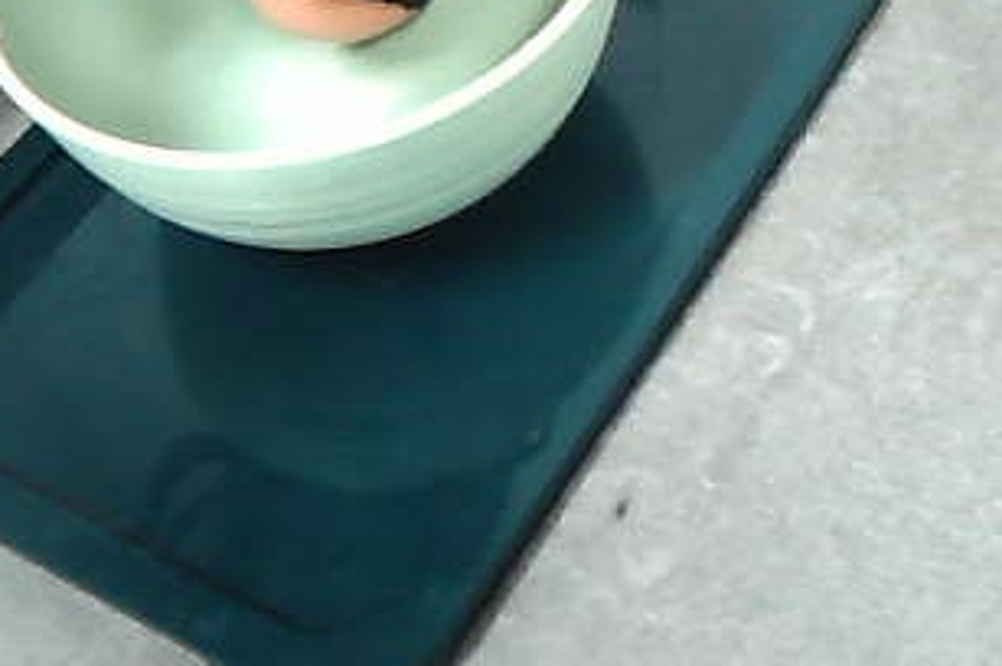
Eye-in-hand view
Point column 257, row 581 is 0.0 inches above the table.
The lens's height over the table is 9.9 inches.
